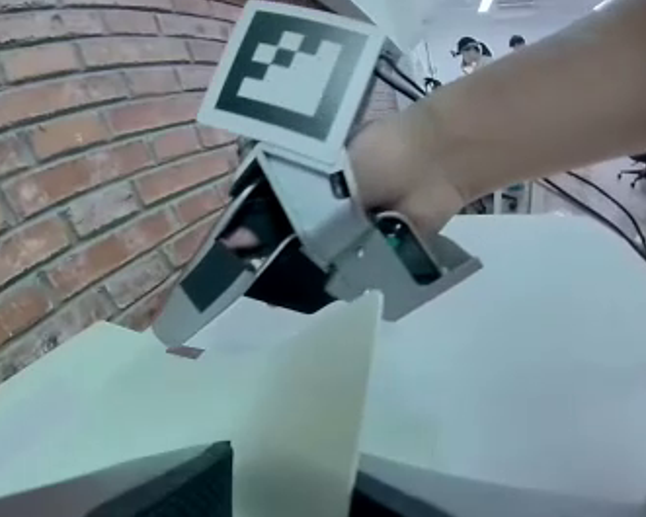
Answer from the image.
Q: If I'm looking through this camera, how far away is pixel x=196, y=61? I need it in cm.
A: That's 52.4 cm.
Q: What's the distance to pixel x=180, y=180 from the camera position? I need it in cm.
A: 48.8 cm or so.
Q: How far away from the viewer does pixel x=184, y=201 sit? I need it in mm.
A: 495 mm.
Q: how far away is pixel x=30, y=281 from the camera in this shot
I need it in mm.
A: It's roughly 251 mm from the lens.
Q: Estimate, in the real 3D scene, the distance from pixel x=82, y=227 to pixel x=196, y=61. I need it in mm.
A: I get 423 mm.
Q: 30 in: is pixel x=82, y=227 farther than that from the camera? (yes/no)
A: no
